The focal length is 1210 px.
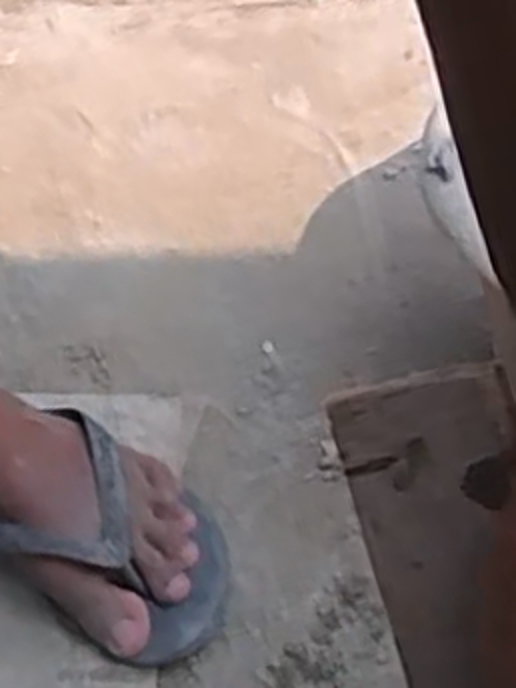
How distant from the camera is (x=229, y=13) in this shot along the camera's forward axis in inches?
39.05

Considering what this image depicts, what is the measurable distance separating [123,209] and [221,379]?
0.548ft

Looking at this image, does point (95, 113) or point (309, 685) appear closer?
point (309, 685)

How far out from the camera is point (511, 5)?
0.24m

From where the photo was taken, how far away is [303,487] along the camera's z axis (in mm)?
701

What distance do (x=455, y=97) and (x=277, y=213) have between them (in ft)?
1.92

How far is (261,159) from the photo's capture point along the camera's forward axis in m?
0.88

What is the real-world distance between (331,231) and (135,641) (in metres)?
0.34

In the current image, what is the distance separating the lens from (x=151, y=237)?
2.762 ft

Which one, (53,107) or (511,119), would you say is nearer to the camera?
(511,119)

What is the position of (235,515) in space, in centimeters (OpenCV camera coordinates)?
(-1.3, 9.9, 69.0)

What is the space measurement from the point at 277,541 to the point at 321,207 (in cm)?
27.0

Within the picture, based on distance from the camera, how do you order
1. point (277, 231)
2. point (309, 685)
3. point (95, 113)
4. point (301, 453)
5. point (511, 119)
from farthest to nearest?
point (95, 113) > point (277, 231) > point (301, 453) > point (309, 685) > point (511, 119)

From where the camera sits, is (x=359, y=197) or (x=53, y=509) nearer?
(x=53, y=509)

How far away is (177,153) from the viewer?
88.8 cm

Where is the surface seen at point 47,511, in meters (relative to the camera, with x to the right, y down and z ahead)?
(-0.113, 0.090, 0.637)

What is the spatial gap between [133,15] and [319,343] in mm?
377

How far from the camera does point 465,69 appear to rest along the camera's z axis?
26.2 cm

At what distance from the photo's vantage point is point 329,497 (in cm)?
69.5

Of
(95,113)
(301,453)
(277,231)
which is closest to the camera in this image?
(301,453)

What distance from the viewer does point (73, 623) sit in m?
0.64

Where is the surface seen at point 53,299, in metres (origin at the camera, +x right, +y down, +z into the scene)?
(-0.141, -0.030, 0.829)

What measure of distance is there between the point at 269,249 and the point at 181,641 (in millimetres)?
309
